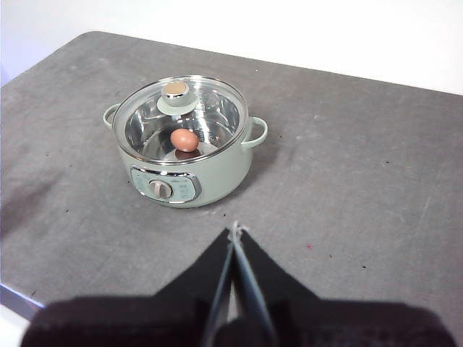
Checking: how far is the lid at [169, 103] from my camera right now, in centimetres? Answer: 53.7 cm
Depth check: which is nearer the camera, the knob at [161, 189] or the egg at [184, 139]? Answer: the knob
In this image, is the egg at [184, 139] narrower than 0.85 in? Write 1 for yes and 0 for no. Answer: 0
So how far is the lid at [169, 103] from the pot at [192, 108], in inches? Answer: 1.5 in
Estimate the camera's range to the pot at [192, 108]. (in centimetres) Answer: 54.2 cm
